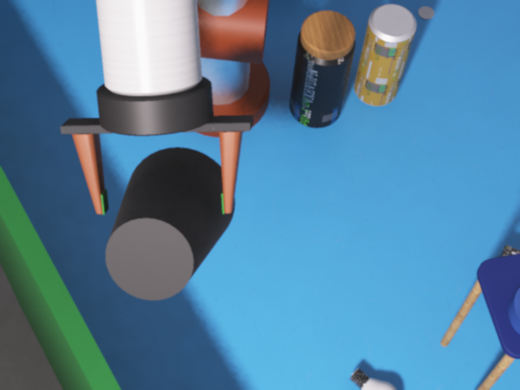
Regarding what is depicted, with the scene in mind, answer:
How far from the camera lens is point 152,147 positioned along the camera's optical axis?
3.723 feet

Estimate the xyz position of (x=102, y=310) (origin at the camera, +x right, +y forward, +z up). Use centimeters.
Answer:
(-16.7, 103.6, -12.3)

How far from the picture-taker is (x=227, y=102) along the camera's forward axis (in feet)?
3.688

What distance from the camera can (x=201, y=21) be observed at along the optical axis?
0.998 m

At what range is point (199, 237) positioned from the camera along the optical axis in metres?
0.653

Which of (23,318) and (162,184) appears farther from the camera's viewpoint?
(23,318)

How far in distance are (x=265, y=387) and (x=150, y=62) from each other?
0.482 m

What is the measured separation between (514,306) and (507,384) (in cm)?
21.9

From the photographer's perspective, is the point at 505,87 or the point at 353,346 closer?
the point at 353,346

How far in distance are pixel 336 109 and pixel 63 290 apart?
0.431 meters

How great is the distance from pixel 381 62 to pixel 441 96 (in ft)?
0.423

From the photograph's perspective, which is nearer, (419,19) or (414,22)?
(414,22)

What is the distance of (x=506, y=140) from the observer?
3.810ft

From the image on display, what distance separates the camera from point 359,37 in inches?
48.23

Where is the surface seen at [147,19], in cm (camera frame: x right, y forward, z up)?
(-7.1, 61.1, 11.0)

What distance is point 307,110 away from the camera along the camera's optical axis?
112.4 centimetres

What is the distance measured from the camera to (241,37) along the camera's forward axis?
100.2 cm
